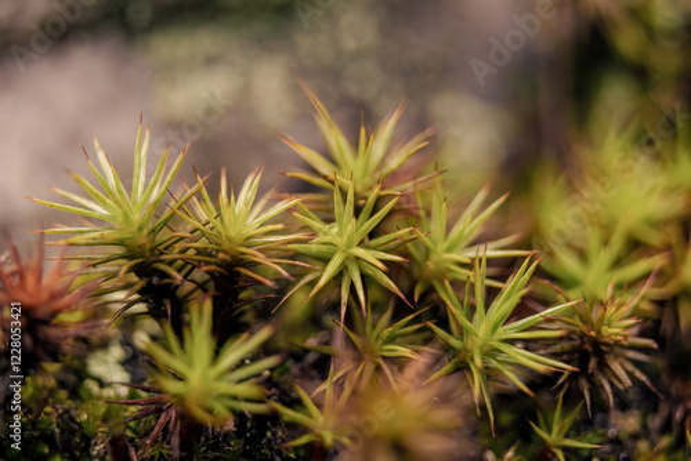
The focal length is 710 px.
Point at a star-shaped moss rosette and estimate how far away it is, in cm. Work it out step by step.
Location: (495, 334)
Endpoints: (478, 412), (527, 258)
Span in the image = sqrt((527 - 478)**2 + (412 - 258)**2) = 162 px
True span ~ 1.4 cm
Distance = focal length * true span / span in the image = 710 * 1.4 / 162 = 6.1 cm
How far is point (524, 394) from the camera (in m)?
0.073
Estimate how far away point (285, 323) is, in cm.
7.4
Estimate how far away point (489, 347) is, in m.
0.062
